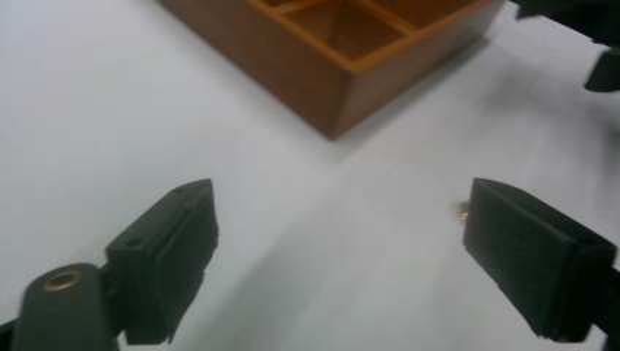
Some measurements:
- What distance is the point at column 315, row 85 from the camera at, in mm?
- 180 millimeters.
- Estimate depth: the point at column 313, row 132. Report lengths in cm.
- 20.1 centimeters.
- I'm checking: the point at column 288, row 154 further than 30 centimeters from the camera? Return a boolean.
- False
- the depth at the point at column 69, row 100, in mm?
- 179 millimeters.
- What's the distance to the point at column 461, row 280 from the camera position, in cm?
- 15.8 centimeters.
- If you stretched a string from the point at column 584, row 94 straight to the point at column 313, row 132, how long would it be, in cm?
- 28.6 centimeters.
